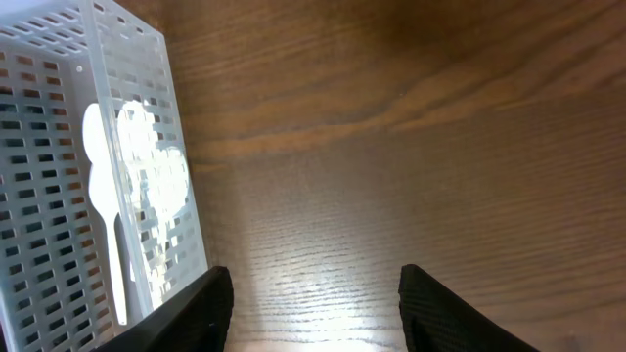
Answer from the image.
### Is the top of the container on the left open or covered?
The top of the container is open.

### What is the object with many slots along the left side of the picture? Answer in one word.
Basket

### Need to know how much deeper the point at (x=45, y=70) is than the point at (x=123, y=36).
Roughly 4.2 cm

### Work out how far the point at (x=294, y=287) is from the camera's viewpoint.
Roughly 27.7 cm

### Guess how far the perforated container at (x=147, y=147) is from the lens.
Roughly 23.9 cm

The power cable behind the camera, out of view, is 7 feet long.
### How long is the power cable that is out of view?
7 feet

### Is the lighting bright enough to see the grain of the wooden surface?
Yes, the lighting is bright enough for the wood grain to be seen.

